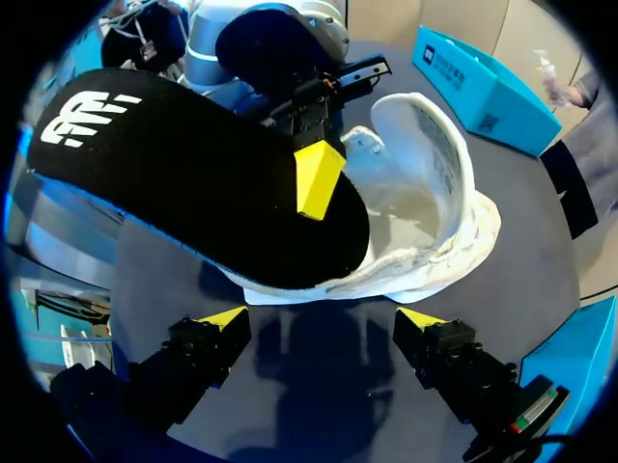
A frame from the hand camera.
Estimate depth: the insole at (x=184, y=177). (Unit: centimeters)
approx. 5.4 cm
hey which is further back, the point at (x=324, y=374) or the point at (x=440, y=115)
the point at (x=324, y=374)
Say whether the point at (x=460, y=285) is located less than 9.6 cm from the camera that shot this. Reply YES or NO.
NO
